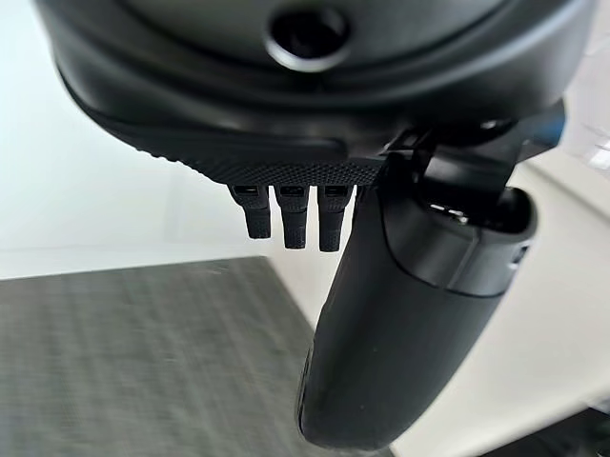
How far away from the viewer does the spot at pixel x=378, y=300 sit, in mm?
65 mm
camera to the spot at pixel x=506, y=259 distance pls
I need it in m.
0.057 m
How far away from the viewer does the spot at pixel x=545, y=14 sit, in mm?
39 mm
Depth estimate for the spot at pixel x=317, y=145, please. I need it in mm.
58 mm
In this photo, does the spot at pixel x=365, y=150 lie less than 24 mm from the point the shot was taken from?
No
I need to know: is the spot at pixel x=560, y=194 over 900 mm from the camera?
No
